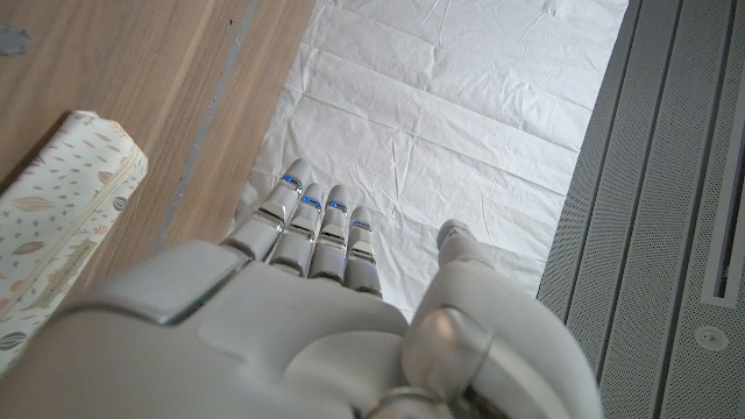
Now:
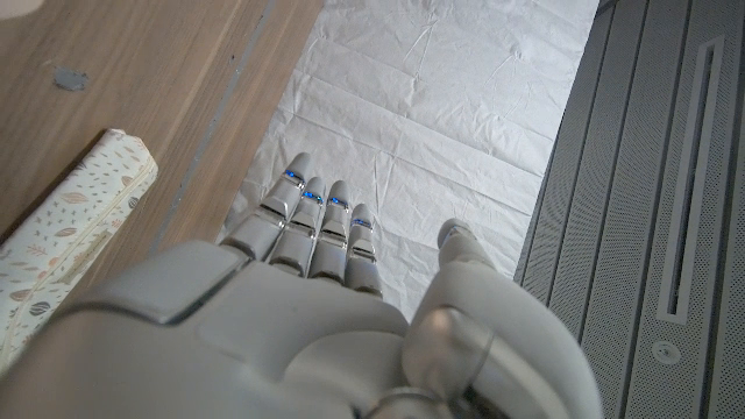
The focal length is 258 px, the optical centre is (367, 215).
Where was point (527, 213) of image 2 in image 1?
[562, 193]
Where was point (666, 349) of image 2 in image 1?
[711, 335]
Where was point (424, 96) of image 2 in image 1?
[445, 65]
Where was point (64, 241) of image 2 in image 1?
[29, 259]
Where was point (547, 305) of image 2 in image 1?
[573, 288]
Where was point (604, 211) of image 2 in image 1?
[639, 186]
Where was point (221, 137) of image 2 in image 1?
[224, 122]
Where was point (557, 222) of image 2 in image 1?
[583, 201]
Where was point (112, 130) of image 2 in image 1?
[78, 113]
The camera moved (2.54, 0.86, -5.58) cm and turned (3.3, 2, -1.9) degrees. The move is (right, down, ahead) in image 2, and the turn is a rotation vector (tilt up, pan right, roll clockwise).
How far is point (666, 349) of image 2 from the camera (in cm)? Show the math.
Match in image 1: (711, 335)
Lens distortion: small, but non-square pixels can throw off triangulation
Estimated depth ≈ 94.1 cm
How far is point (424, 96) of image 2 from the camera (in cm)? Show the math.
Match in image 1: (445, 65)
Lens distortion: small, but non-square pixels can throw off triangulation
Estimated depth ≈ 76.6 cm
